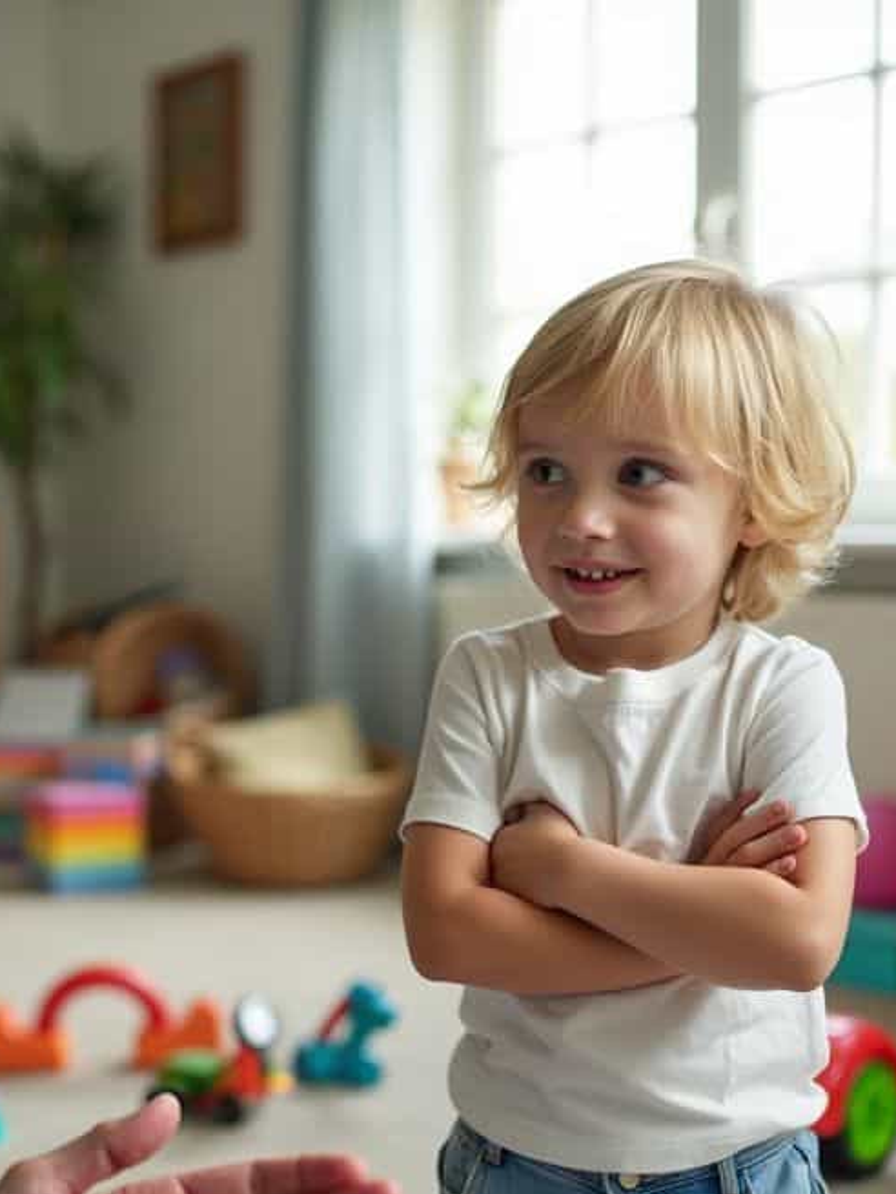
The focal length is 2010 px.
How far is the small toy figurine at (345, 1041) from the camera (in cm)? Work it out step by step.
Opposite edges: (355, 979), (355, 1091)
True span ≈ 15.6 cm
Span in the image = 1091 - 979 = 112 px
Depth = focal length · true span / span in the image = 2010 · 15.6 / 112 = 280.0 cm
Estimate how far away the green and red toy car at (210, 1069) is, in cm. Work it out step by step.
Opposite edges: (150, 1095), (267, 1003)
True span ≈ 19.9 cm
Span in the image = √((267 - 150)² + (1095 - 1003)²) = 149 px
Depth = focal length · true span / span in the image = 2010 · 19.9 / 149 = 268.4 cm
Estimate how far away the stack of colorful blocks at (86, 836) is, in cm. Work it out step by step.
Opposite edges: (24, 836), (148, 836)
True span ≈ 27.8 cm
Span in the image = 148 - 24 = 124 px
Depth = focal length · true span / span in the image = 2010 · 27.8 / 124 = 450.6 cm
